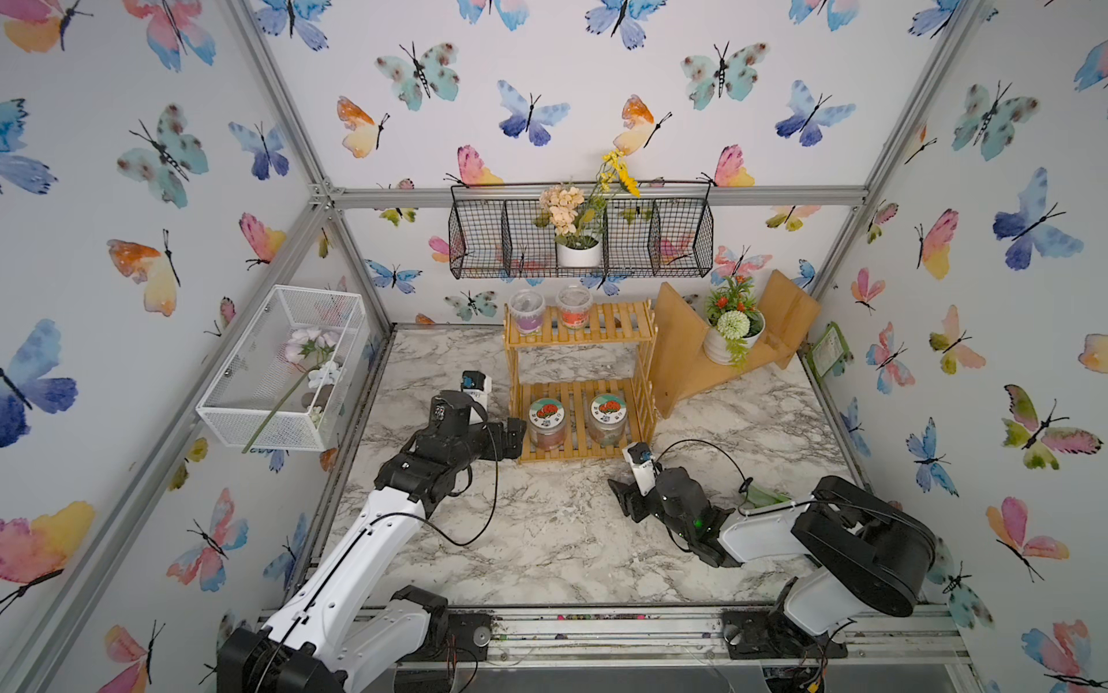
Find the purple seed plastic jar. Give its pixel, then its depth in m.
(527, 305), 0.801 m
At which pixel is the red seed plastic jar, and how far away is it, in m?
(575, 301), 0.805 m
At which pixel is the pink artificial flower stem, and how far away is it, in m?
(309, 348), 0.762 m
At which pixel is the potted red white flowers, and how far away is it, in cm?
(736, 326), 92.1 cm
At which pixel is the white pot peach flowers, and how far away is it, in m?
(577, 246), 0.945 m
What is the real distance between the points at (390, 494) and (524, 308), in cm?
39.7
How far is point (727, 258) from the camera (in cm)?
110.2
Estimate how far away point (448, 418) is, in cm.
58.3
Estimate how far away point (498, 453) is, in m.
0.712
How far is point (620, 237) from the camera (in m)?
1.013
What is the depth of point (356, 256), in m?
1.066
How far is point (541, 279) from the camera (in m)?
1.151
